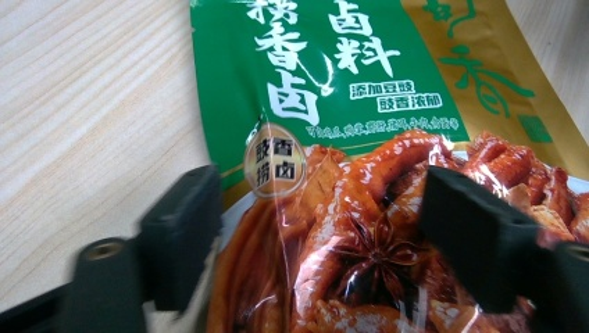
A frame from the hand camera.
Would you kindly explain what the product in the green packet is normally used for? It is normally used to season and flavour braised food.
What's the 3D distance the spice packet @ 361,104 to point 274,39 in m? A straight line from the spice packet @ 361,104 to point 274,39 would be 0.048m long.
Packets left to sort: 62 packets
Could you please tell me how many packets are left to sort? There are 62 packets left to sort.
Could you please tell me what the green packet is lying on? A light wood-grain surface
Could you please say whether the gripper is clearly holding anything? No, the gripper's jaws are open and it isn't clearly holding anything.
